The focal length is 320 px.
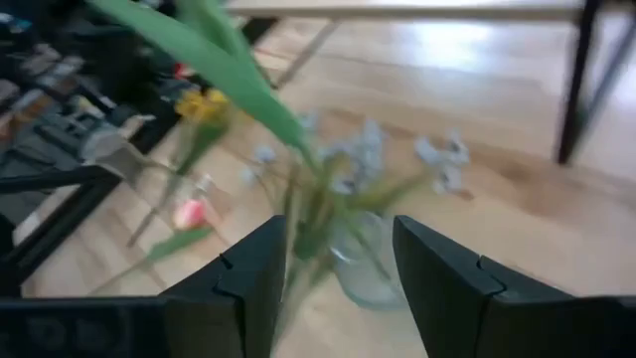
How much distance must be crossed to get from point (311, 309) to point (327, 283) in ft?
0.089

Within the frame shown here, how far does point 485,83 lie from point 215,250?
0.364m

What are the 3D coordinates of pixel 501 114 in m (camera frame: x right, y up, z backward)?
(0.188, 0.062, -0.326)

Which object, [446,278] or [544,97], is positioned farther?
[544,97]

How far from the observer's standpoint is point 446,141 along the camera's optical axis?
33.5cm

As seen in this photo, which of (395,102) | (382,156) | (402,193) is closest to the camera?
(402,193)

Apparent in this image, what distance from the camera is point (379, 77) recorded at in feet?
1.434

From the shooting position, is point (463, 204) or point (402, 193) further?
point (402, 193)

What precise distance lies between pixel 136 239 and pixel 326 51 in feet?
1.339

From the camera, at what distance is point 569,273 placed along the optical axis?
0.230 meters

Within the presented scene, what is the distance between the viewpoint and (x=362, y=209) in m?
0.333

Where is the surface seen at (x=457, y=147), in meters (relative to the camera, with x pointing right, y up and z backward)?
(0.143, 0.028, -0.326)

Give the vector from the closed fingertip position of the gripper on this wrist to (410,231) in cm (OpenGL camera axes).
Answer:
(1.6, 0.3, 1.9)

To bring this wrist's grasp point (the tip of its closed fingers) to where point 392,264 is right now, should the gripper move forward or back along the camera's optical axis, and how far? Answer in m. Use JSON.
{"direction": "forward", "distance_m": 0.178}

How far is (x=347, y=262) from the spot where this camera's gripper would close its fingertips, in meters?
0.208

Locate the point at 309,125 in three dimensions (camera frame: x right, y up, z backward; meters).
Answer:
(-0.009, 0.068, -0.442)

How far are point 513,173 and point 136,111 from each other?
0.582 m

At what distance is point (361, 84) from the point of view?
44.4 centimetres

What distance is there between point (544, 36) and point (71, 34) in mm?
521

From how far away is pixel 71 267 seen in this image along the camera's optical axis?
1.616 ft

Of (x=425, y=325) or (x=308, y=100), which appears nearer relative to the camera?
(x=425, y=325)

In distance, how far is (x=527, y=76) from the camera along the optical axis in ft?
1.111

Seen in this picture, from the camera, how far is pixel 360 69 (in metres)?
0.464

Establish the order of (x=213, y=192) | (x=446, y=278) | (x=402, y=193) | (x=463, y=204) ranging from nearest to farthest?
(x=446, y=278)
(x=463, y=204)
(x=402, y=193)
(x=213, y=192)

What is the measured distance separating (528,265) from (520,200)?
2.21 inches

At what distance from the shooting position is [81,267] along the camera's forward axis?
482mm

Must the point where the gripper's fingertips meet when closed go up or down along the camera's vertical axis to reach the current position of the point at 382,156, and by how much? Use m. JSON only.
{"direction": "up", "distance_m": 0.040}
